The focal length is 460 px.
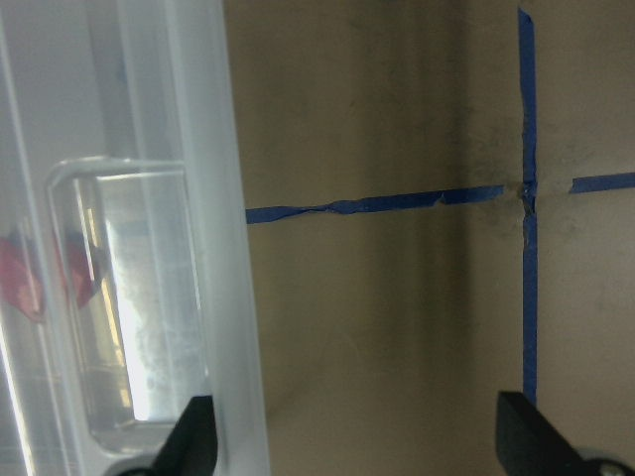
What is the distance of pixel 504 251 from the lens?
315mm

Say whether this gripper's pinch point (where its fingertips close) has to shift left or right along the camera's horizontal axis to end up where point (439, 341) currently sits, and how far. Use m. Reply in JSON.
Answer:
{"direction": "right", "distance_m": 0.071}

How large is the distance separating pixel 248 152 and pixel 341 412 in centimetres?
19.6

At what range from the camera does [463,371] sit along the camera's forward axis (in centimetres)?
33.0

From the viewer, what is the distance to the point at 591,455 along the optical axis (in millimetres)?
342

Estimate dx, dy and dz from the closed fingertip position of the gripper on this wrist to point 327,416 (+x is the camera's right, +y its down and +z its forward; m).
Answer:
(-0.008, 0.073, 0.175)

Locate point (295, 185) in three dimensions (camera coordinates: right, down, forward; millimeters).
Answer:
(-19, -33, 305)

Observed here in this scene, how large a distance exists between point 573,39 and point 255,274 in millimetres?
258

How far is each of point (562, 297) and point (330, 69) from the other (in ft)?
0.730

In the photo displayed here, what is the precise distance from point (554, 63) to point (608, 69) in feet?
0.120

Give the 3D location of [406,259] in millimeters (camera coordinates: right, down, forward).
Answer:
(57, 17, 315)

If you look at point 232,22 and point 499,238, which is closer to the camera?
point 232,22

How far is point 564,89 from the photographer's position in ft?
0.974

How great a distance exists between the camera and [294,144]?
301mm

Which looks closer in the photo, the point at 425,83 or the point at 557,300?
the point at 425,83

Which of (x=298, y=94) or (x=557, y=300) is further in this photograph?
(x=557, y=300)

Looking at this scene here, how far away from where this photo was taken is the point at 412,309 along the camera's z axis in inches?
12.64

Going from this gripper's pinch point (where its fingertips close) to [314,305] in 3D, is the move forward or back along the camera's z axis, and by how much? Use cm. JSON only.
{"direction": "forward", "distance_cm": 16.0}

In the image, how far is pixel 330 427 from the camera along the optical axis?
13.22 inches

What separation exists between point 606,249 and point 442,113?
149mm

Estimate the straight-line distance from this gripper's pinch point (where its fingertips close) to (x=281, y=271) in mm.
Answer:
164

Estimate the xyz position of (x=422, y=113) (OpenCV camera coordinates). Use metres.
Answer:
(0.064, -0.079, 0.298)

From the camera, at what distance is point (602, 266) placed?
0.318 metres

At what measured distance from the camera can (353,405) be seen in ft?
1.092

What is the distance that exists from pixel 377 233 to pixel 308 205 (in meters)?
0.051
